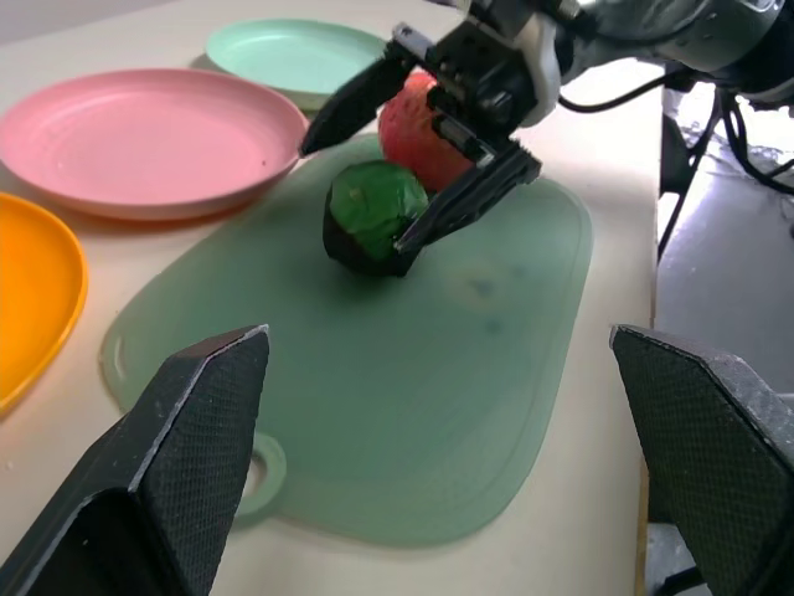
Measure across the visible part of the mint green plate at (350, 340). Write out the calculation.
True size ≈ 21.3 cm
Endpoints: (144, 288), (556, 392)
Size in pixels = √((556 - 144)² + (392 - 288)²) = 425 px
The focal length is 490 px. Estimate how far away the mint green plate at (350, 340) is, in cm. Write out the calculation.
Distance from the camera = focal length · true size / size in pixels = 490 · 21.3 / 425 = 24.6 cm
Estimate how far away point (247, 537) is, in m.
0.172
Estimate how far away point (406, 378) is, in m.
0.231
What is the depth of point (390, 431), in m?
0.209
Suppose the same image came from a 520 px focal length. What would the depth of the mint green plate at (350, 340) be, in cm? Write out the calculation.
Distance from the camera = focal length · true size / size in pixels = 520 · 21.3 / 425 = 26.1 cm
